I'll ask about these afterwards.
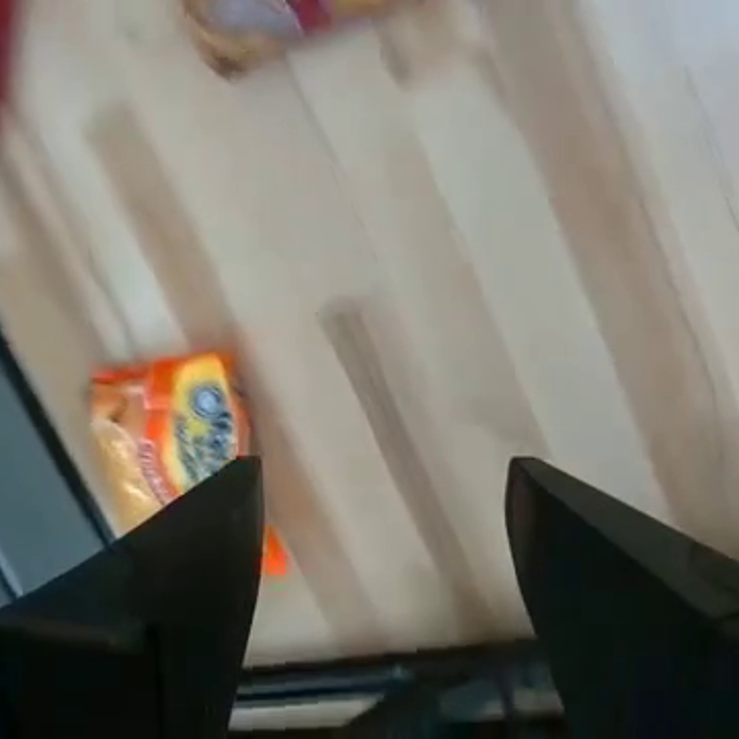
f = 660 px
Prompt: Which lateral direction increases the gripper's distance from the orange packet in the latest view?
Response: Right

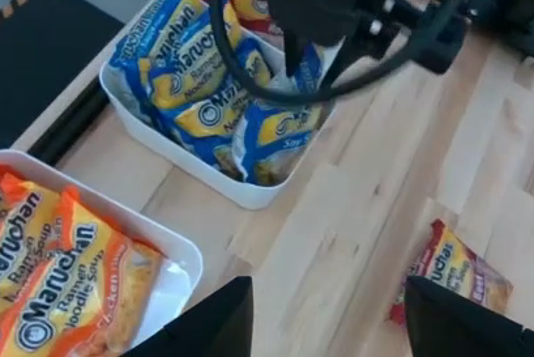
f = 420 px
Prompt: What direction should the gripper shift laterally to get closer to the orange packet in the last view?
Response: Left

